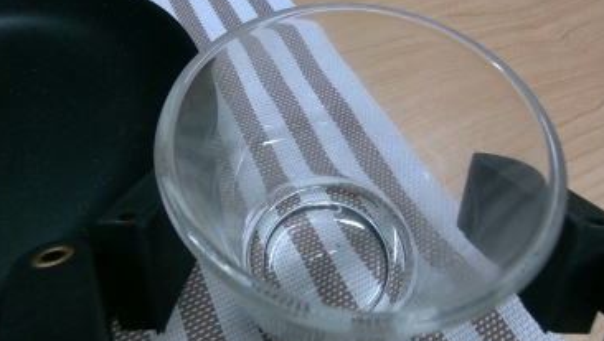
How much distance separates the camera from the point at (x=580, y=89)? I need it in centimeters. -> 19.0
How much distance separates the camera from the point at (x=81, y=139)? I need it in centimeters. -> 16.1
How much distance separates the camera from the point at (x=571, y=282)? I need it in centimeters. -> 7.0
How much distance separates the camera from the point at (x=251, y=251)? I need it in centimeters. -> 12.1
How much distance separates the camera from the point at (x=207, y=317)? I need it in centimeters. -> 12.7
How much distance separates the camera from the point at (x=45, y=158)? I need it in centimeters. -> 15.6
